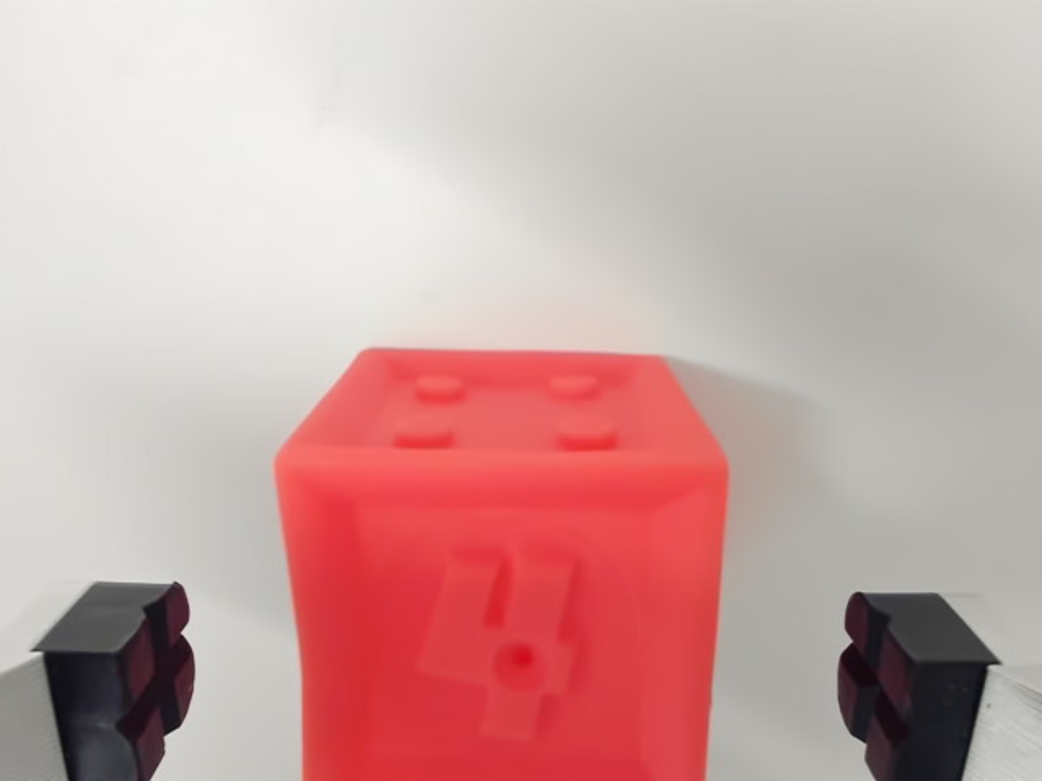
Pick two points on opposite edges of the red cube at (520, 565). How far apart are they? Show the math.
Actual size ≈ 5.3 cm
Endpoints: (290, 565), (720, 565)
Apparent size = 720 − 290 = 430 px
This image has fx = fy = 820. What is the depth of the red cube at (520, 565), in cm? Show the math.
Distance from the camera = focal length × actual size / apparent size = 820 × 5.3 / 430 = 10.1 cm
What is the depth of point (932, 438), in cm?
15.1
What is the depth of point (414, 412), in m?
0.12
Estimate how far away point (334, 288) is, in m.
0.14
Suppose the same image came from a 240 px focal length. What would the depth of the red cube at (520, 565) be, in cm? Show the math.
Distance from the camera = focal length × actual size / apparent size = 240 × 5.3 / 430 = 3.0 cm
